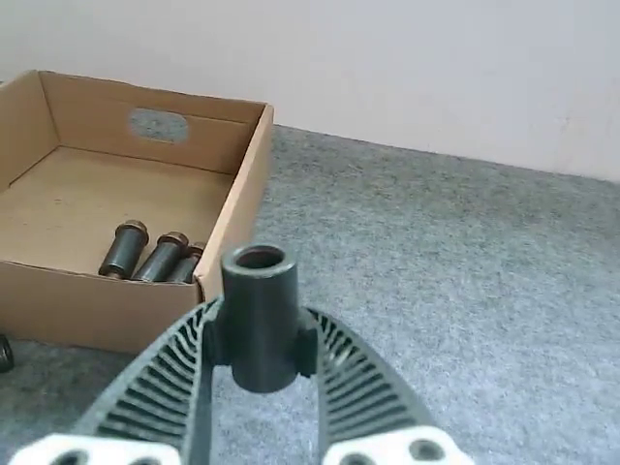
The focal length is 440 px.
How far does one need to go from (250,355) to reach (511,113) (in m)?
0.391

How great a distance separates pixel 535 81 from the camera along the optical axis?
0.392 meters

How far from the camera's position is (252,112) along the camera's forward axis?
337mm

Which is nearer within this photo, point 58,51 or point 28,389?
point 28,389

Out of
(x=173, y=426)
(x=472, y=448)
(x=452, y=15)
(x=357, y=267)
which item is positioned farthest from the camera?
(x=452, y=15)

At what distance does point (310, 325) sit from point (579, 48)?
1.259ft

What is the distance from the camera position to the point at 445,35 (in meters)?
0.379

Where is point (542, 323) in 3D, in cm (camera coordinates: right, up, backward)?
(14.2, -5.7, -27.6)

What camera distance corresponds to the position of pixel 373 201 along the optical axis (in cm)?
36.4

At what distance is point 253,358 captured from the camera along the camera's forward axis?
0.110 meters

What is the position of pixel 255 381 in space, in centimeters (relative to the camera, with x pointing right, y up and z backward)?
(-1.6, -3.8, -11.3)

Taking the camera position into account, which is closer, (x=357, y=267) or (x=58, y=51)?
(x=357, y=267)

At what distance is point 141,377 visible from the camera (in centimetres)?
9.0

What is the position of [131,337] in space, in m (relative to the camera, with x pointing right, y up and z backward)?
(-0.093, -0.052, -0.219)

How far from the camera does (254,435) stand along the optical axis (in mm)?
207

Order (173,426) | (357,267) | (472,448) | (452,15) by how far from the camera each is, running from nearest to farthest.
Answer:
(173,426), (472,448), (357,267), (452,15)

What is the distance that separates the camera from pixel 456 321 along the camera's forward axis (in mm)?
271

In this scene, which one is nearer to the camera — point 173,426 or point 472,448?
point 173,426

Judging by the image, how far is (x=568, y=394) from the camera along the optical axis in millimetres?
238

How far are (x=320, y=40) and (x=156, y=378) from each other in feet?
1.215

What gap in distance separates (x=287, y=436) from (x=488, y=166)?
1.087ft

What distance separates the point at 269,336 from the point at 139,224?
0.692ft

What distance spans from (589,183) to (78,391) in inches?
17.65
